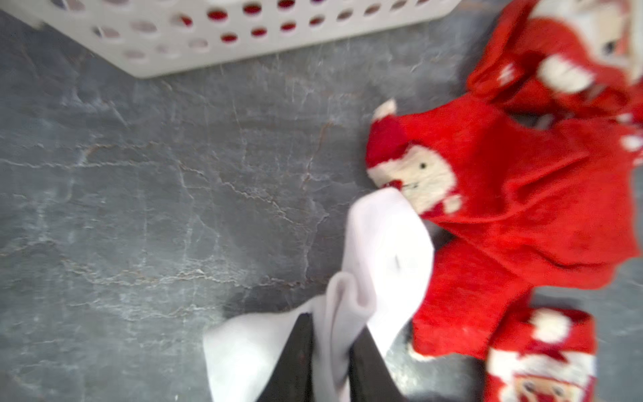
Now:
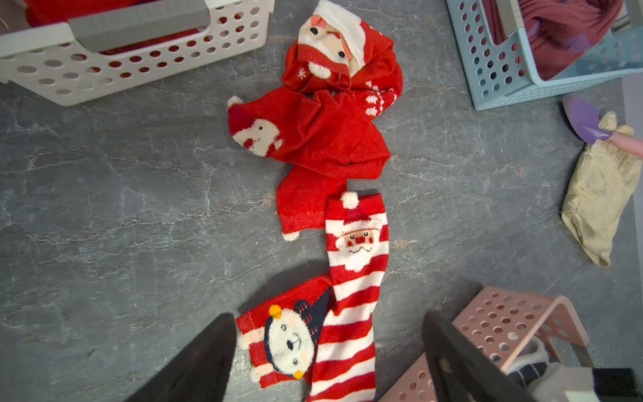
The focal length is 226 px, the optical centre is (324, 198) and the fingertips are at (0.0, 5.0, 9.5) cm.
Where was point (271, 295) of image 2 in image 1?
out of view
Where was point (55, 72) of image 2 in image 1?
[121, 18]
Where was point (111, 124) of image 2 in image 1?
[194, 115]
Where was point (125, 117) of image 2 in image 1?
[214, 107]
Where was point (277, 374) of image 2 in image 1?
out of view
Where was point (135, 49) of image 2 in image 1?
out of view
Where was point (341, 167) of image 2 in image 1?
[557, 269]
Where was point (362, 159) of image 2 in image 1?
[597, 260]
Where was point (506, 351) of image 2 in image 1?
out of view
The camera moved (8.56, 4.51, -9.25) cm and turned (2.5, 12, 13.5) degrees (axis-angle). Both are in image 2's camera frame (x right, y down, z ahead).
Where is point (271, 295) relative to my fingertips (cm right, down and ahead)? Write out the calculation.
Same point in image 1: out of view, so can't triangulate
Depth ≈ 23.7 cm
Right of the camera ≈ -5.5 cm
Down from the camera ≈ 9.6 cm
Offset = (right, down, depth) - fingertips = (-5.5, 9.6, 23.7) - (0.0, 5.0, 9.5) = (-5.5, 4.6, 14.2) cm
Between the fingers? no
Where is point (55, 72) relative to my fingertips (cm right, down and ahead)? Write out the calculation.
Same point in image 1: (121, 18)
Lens distortion: small
Without the rotation = (121, 18) rotated by (-2.5, -12, -13.5) degrees = (-26, 57)
Shift in x = -26 - 55 = -81 px
Pixels from centre = -26 - 324 = -350 px
Depth = (focal length * move right - pixels from centre * move ahead) / shift = (226 * 8.56 - (-350) * (-9.25)) / (-81) = (1934.56 - 3237.5) / (-81) = -1302.94 / (-81) = 16.1 cm
Right of the camera ≈ -19.2 cm
Down from the camera ≈ -8.3 cm
Offset = (right, down, depth) - fingertips = (-19.2, -8.3, 16.1) - (0.0, 5.0, 9.5) = (-19.2, -13.3, 6.6) cm
Between the fingers? no
